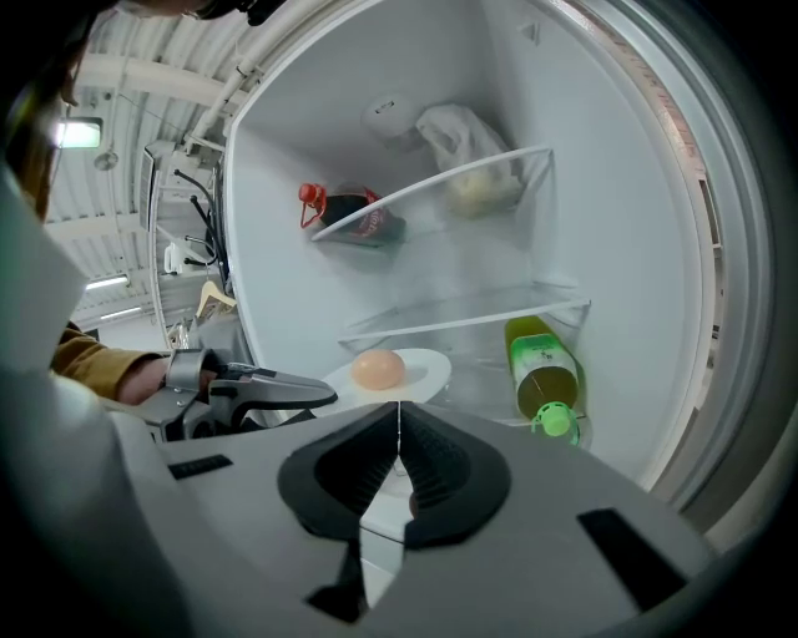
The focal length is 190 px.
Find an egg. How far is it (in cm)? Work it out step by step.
Location: (378, 369)
Edges: (352, 370), (404, 370)
Apparent span = 404 - 352 = 52 px
Real span ≈ 5.1 cm
Distance = focal length × real span / apparent span = 190 × 5.1 / 52 = 18.6 cm
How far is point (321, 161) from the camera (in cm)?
34.2
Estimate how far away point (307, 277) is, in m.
0.310
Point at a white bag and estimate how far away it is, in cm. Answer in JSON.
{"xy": [489, 185], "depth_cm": 28.7}
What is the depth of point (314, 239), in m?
0.324
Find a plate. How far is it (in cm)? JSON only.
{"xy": [419, 389], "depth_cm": 15.7}
